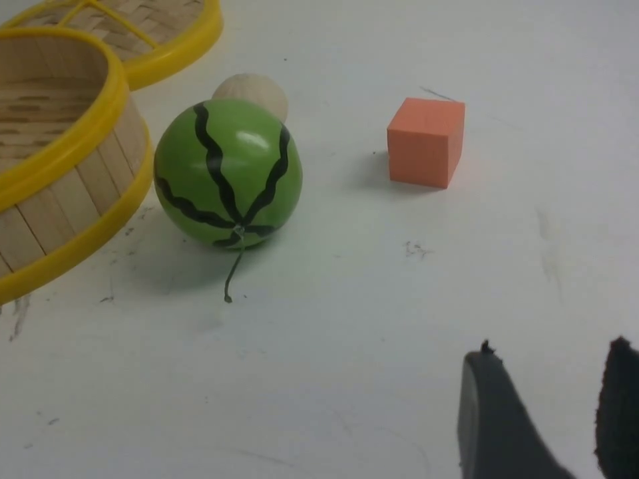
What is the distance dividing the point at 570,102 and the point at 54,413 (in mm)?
325

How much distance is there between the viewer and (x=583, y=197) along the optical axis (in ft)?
1.000

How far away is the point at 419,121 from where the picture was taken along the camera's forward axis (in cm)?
31.5

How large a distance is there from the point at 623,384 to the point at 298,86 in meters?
0.369

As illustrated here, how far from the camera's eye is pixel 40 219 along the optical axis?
0.310m

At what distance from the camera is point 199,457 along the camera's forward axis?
0.777ft

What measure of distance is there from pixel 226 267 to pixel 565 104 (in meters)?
0.222

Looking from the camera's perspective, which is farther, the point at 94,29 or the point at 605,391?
the point at 94,29

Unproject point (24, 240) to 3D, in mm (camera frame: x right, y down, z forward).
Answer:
(-152, 1, 311)

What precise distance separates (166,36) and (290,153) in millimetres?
257

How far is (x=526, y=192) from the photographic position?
12.38 inches

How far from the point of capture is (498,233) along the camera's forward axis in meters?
0.297

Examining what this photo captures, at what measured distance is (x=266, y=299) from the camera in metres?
0.292

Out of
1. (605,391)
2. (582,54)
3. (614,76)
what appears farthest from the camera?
(582,54)

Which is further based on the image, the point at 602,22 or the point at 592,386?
the point at 602,22

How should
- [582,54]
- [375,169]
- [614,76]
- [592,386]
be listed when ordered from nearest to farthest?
[592,386] → [375,169] → [614,76] → [582,54]

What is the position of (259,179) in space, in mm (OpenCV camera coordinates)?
(-28, -28, 282)

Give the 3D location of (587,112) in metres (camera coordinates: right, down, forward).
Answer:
(0.155, -0.074, 0.355)

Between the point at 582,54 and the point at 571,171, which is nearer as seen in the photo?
the point at 571,171

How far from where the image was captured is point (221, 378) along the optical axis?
0.263 meters

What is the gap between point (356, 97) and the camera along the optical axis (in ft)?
1.353

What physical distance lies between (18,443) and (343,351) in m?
0.145

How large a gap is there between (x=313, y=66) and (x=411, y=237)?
0.203 metres
